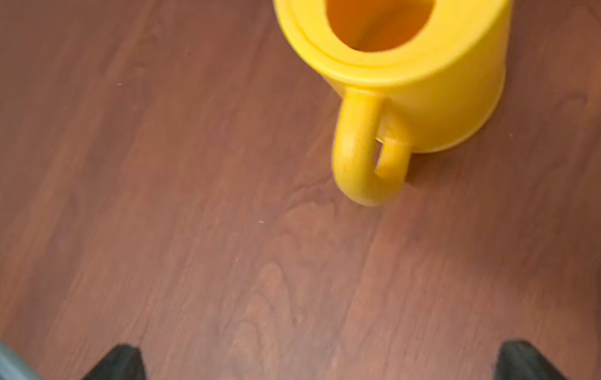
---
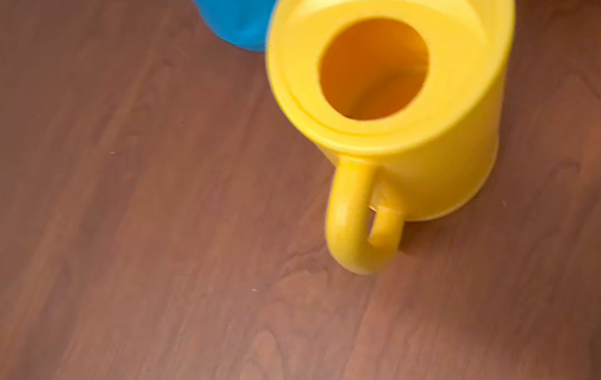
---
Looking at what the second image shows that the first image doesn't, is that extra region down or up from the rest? up
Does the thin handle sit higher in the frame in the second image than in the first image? no
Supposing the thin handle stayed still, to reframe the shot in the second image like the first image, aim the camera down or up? down
